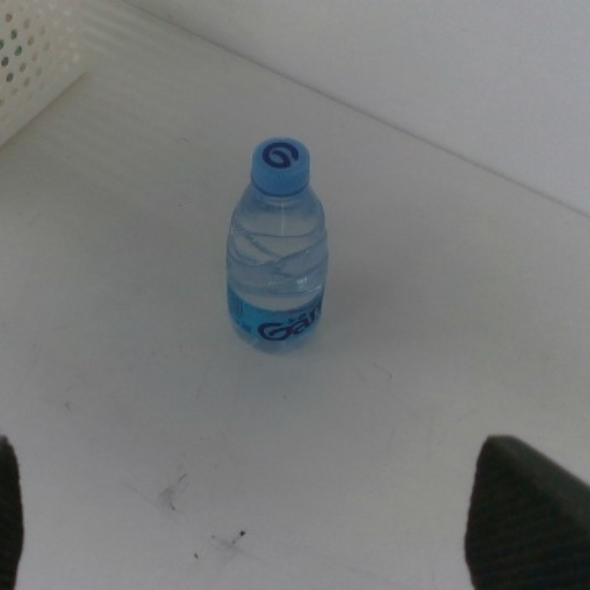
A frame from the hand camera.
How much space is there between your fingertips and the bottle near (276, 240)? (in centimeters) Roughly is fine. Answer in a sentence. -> The straight-line distance between the gripper tips and the bottle near (276, 240) is 32 centimeters.
